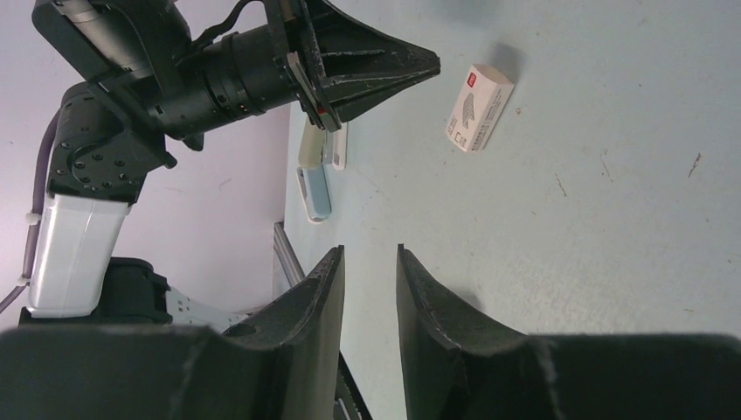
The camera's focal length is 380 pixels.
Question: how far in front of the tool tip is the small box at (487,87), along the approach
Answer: 13.5 cm

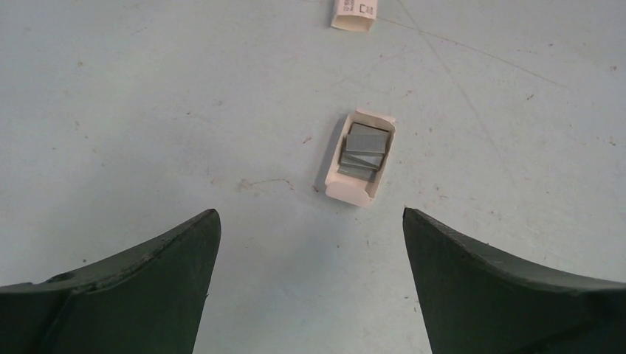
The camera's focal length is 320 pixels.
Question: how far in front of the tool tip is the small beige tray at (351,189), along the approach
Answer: 4.4 cm

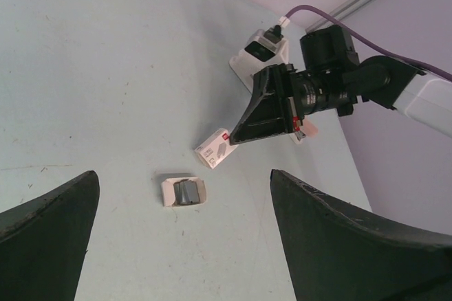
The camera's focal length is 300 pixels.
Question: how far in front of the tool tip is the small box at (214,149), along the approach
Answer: 17.3 cm

